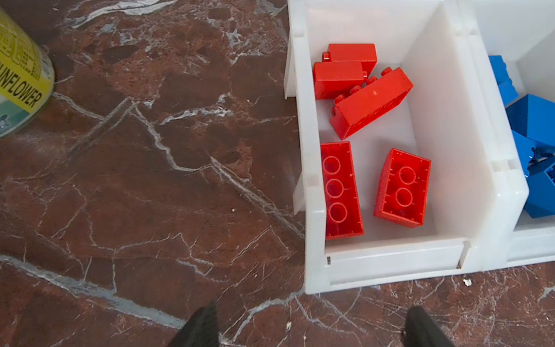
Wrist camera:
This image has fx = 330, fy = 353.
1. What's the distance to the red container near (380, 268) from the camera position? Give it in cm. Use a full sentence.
The distance between the lens and the red container near (380, 268) is 20.7 centimeters.
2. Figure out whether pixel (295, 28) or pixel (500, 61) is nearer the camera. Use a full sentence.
Looking at pixel (500, 61) and pixel (295, 28), the camera sits closer to pixel (295, 28).
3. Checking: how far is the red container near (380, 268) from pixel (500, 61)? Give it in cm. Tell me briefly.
Straight-line distance, the red container near (380, 268) to pixel (500, 61): 21.4 centimeters.
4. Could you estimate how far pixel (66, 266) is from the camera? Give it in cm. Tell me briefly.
Pixel (66, 266) is at a depth of 24.0 centimeters.
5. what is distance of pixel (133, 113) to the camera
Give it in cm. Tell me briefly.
The image puts pixel (133, 113) at a depth of 26.7 centimeters.
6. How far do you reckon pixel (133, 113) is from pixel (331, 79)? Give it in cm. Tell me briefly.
The distance from pixel (133, 113) to pixel (331, 79) is 15.7 centimeters.
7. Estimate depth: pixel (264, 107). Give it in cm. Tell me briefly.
The z-distance from the camera to pixel (264, 107) is 27.2 centimeters.
